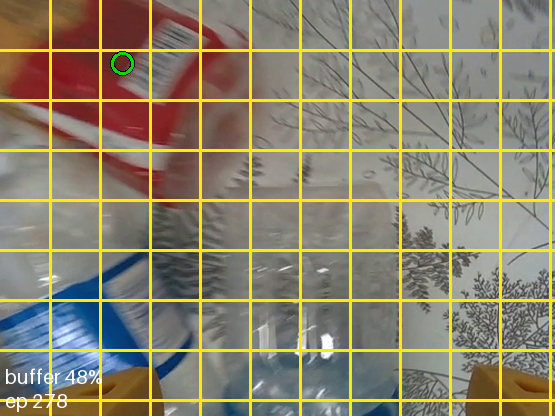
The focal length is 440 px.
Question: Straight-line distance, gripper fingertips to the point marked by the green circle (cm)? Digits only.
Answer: 10.2

